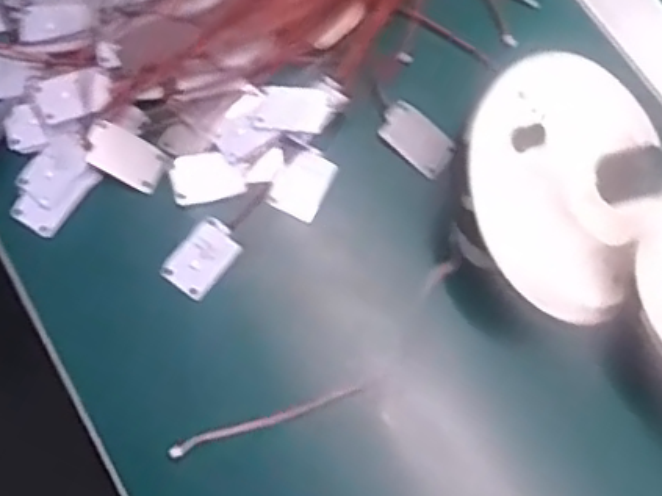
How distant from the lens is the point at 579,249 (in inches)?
16.14

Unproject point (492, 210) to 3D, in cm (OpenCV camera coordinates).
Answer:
(7.2, -1.7, 39.8)

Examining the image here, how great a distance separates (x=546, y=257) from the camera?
40.7cm

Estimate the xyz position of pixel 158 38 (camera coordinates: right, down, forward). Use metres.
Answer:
(-0.091, -0.111, 0.470)

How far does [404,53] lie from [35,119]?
0.664 ft

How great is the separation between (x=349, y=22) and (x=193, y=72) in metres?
0.090

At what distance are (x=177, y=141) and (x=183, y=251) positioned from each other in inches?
2.56

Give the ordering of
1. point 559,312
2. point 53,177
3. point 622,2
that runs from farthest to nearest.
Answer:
point 622,2, point 53,177, point 559,312

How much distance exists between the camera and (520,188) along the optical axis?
1.320ft

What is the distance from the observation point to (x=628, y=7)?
1.687 feet

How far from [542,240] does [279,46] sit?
0.589 feet

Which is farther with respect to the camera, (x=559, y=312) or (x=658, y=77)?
(x=658, y=77)

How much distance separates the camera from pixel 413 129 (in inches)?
18.68

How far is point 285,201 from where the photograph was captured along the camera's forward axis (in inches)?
18.42

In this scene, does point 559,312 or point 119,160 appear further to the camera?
point 119,160

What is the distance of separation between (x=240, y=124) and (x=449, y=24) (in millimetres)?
131

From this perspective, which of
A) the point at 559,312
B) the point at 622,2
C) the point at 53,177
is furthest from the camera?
the point at 622,2

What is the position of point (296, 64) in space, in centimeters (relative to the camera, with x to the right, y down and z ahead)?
(-1.9, -9.9, 48.2)

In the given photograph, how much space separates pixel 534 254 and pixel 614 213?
0.140ft

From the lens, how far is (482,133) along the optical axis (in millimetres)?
400

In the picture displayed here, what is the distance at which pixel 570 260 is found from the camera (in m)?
0.410

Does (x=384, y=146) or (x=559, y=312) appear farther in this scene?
(x=384, y=146)

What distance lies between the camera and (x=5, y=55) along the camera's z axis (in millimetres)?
478
